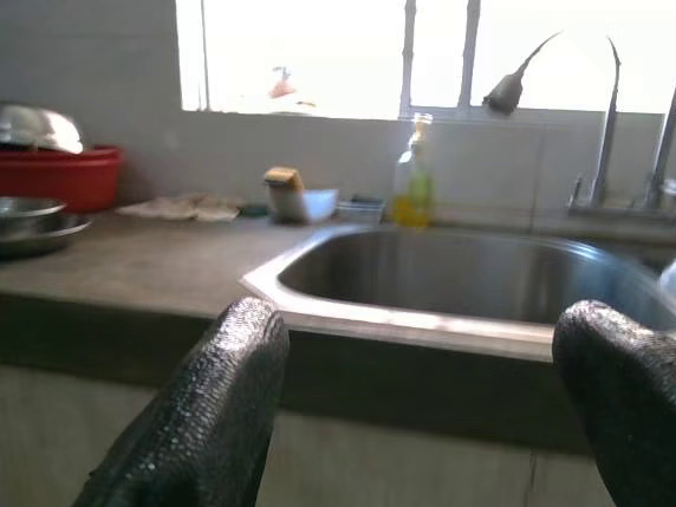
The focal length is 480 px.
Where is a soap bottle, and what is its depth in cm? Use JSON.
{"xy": [414, 180], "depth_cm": 83.4}
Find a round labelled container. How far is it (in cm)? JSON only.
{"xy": [83, 180], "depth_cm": 82.7}
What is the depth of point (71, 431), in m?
0.498
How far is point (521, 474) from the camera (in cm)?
40.4
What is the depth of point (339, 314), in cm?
42.1
